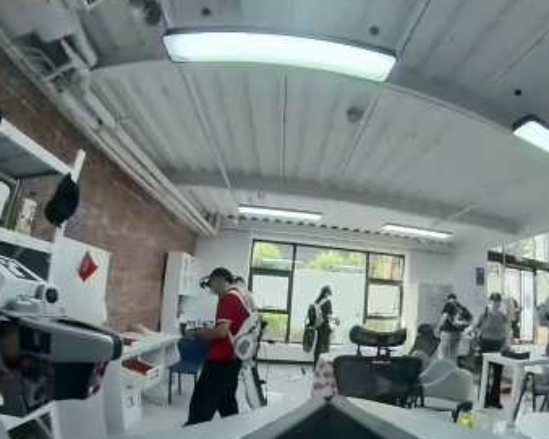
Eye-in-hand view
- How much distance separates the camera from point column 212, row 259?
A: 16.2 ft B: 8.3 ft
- A: 16.2 ft
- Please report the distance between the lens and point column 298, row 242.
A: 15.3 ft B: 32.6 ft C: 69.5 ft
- A: 15.3 ft
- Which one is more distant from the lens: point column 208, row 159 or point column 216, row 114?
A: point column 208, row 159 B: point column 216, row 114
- A: point column 208, row 159
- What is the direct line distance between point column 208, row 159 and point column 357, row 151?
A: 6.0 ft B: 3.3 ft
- A: 6.0 ft
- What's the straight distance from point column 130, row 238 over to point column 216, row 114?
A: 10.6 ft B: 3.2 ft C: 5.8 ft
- C: 5.8 ft
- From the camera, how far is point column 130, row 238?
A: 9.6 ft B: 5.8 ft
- A: 9.6 ft
